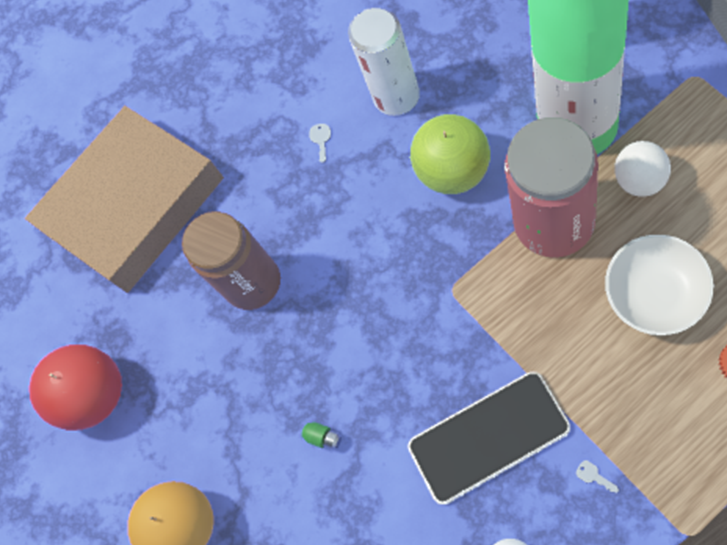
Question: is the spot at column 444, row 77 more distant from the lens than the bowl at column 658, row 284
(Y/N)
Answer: Y

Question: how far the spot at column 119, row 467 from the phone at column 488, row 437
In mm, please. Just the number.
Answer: 369

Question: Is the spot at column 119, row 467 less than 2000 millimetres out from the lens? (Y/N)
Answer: Y

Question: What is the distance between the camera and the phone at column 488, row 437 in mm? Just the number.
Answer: 909

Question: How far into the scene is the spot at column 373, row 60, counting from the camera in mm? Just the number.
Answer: 958

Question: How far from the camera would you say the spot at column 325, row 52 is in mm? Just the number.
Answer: 1113

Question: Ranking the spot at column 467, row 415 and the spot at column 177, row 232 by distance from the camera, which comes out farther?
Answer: spot at column 177, row 232

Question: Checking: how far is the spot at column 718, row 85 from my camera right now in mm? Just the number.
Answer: 997

